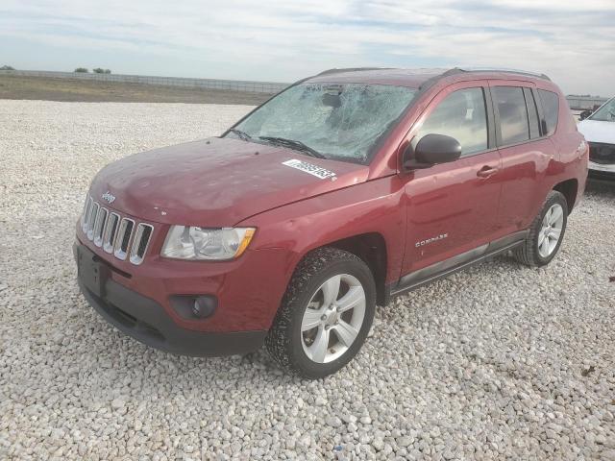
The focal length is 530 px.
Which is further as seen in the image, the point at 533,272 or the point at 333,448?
the point at 533,272

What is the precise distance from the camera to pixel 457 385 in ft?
10.8

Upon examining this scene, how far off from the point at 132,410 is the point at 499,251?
3.19 m

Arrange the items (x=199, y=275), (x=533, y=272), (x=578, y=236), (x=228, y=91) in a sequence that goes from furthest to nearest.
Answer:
(x=228, y=91)
(x=578, y=236)
(x=533, y=272)
(x=199, y=275)

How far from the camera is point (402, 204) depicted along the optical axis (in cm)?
332

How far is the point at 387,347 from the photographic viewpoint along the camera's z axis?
3.67m

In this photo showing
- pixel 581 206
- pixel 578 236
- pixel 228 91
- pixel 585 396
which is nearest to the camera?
pixel 585 396

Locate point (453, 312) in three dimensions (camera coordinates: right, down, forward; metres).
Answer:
(1.17, 0.66, 4.24)

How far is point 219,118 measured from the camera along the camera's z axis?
18844 millimetres

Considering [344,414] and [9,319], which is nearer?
[344,414]

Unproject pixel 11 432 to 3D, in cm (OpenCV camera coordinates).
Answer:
(-150, 102, 267)

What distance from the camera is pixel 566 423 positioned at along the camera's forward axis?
2975 mm

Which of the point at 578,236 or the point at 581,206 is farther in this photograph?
the point at 581,206

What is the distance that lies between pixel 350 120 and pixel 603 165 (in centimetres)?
640

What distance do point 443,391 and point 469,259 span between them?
129cm

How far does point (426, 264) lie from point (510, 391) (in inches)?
38.8

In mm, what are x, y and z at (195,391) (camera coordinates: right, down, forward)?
(-654, 941, 3084)

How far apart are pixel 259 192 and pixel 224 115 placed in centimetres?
1811

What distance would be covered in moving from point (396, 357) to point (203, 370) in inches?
50.2

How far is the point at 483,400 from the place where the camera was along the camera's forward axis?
3139 millimetres

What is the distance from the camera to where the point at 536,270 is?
5242 mm

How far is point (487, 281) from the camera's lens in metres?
4.91

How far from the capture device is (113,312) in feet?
10.0
